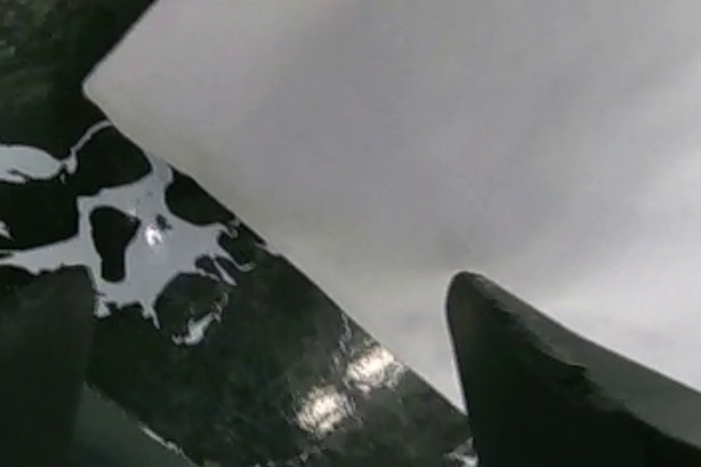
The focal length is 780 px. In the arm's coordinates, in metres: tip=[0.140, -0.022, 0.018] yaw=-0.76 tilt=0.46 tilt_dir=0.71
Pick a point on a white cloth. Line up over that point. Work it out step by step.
White cloth: at (558, 28)
Going straight down, the gripper lands at: (266, 258)
Offset right in the image ≈ 0.055 m
Offset up in the image ≈ 0.048 m
Image right, in the arm's axes = (cos(yaw), sin(yaw)) = (cos(-0.76), sin(-0.76)) = (0.725, -0.689)
Image up, in the arm's axes = (-sin(yaw), cos(yaw)) = (0.689, 0.725)
Move = offset right × image right + offset up × image up = 0.055 × (0.725, -0.689) + 0.048 × (0.689, 0.725) = (0.073, -0.003) m
New position = tip + move = (0.140, -0.022) + (0.073, -0.003) = (0.213, -0.025) m
Distance to move = √(0.073² + (-0.003)²) = 0.073 m
Lined up already (within 0.02 m)? 0.073 ≥ 0.02, so no
